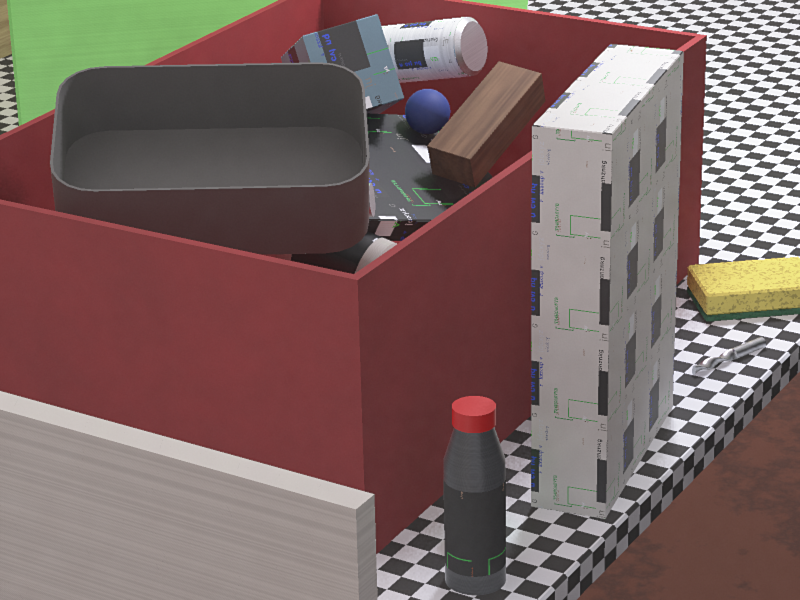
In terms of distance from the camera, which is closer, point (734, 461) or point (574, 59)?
point (574, 59)

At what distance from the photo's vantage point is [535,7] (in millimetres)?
2830

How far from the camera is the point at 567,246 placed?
1585 millimetres

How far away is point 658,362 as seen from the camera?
1756 mm

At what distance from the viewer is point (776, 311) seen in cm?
197.6

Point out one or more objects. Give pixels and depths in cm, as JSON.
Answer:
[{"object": "sponge", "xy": [745, 288], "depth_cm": 197.0}, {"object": "ball", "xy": [427, 111], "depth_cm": 197.2}]

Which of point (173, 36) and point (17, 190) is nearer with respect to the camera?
point (17, 190)

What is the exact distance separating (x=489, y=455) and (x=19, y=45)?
36.09 inches

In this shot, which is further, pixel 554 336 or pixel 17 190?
pixel 17 190

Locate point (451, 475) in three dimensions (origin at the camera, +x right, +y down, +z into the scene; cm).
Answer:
(3.5, 11.9, 154.0)

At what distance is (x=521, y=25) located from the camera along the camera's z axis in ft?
6.816

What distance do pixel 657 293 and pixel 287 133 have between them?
0.337m

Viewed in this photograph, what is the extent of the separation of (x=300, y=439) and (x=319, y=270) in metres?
0.135

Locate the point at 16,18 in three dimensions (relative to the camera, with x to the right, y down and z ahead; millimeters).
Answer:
(-379, -278, 2242)

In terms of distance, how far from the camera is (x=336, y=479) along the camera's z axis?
1.598 m

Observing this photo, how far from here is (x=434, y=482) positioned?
1.685m

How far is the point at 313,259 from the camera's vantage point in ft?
6.015

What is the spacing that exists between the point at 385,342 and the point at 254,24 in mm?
591
